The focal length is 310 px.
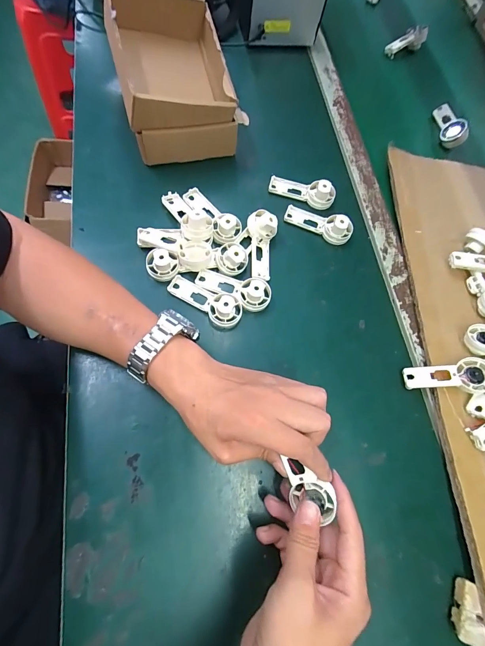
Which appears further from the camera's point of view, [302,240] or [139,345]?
[302,240]

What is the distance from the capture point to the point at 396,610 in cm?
30.1

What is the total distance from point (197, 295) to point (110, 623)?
1.049 feet

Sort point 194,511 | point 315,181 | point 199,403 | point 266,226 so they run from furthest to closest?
point 315,181 → point 266,226 → point 194,511 → point 199,403

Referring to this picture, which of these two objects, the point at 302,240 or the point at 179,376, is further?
the point at 302,240

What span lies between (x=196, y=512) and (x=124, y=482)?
76 mm

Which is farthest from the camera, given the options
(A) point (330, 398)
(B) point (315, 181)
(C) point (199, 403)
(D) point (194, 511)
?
(B) point (315, 181)

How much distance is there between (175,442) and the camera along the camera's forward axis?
328 mm

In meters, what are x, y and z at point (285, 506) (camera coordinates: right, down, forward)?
(0.040, 0.172, 0.293)

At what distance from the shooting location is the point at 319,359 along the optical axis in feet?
1.247

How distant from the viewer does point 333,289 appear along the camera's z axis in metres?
0.411

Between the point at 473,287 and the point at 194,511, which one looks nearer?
the point at 194,511

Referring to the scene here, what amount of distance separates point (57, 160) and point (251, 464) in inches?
53.80

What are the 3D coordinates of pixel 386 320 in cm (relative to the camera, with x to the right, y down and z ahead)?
(18.6, -0.3, 40.5)

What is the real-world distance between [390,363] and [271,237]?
216 mm

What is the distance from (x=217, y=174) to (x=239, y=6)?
37.4 cm

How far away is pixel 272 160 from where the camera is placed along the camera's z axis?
0.467 meters

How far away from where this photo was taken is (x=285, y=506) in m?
0.293

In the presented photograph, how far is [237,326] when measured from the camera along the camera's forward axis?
38.6cm

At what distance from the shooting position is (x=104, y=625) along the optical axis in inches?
10.59

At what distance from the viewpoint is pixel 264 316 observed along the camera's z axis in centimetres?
39.5

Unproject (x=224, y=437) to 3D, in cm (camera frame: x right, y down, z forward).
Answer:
(-1.6, 9.8, 26.9)
